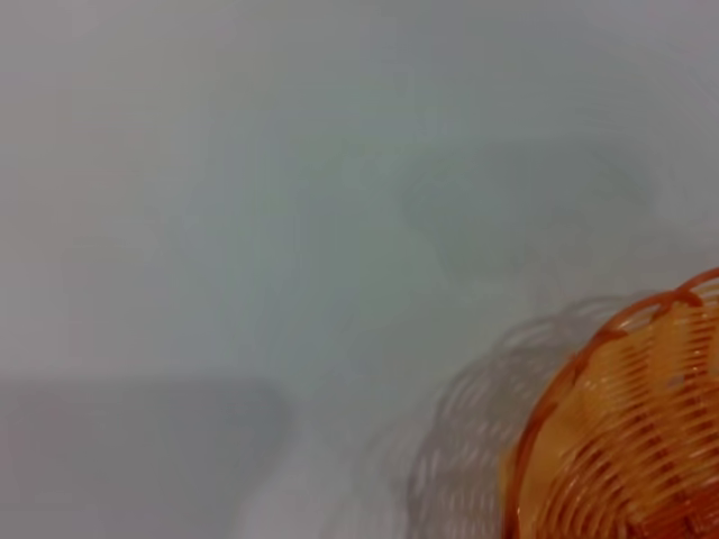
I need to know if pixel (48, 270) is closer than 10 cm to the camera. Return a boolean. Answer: False
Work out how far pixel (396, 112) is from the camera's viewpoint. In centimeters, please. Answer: 27.5 cm.
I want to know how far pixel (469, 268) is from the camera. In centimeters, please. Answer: 25.0 cm.
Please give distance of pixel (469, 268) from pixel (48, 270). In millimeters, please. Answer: 142 mm.
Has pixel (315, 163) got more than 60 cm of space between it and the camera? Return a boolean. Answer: False
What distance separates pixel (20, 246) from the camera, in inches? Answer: 8.7 in.
